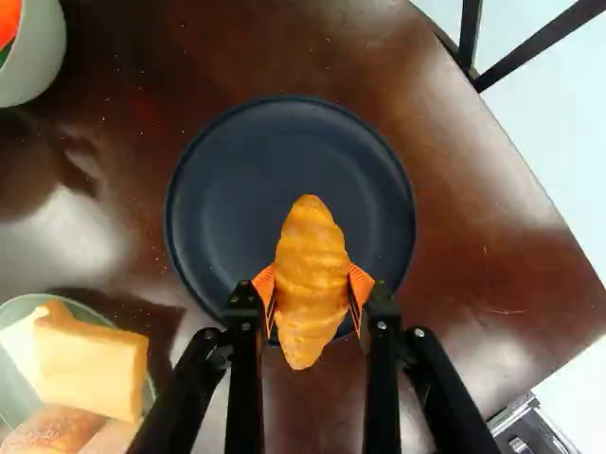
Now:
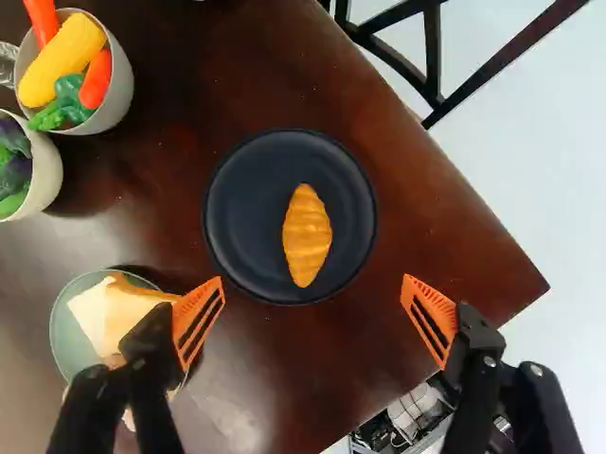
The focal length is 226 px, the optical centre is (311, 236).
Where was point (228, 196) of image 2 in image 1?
[203, 195]
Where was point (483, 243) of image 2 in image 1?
[551, 265]
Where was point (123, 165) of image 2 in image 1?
[56, 149]
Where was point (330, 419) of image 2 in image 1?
out of view
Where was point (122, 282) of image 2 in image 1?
[57, 316]
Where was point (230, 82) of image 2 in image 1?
[204, 27]
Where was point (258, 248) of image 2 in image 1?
[247, 268]
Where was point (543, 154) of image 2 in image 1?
[561, 146]
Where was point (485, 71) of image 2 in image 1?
[544, 36]
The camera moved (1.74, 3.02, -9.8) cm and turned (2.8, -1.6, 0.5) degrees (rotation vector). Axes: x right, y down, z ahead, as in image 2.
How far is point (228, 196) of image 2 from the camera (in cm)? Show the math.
In image 1: (203, 195)
Lens distortion: small
Without the rotation = (203, 195) rotated by (-2.8, 1.6, -0.5) degrees = (211, 208)
Disparity in x = 211 - 228 = -17 px
Pixels from centre = 211 - 311 = -100 px
Depth = (focal length · move right - pixels from centre · move ahead) / disparity = (226 · 1.74 - (-100) · (-9.8)) / (-17) = (393.24 - 980) / (-17) = -586.76 / (-17) = 34.5 cm
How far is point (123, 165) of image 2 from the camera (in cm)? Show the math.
In image 1: (56, 149)
Lens distortion: too large to triangulate
Depth by eye ≈ 35.9 cm
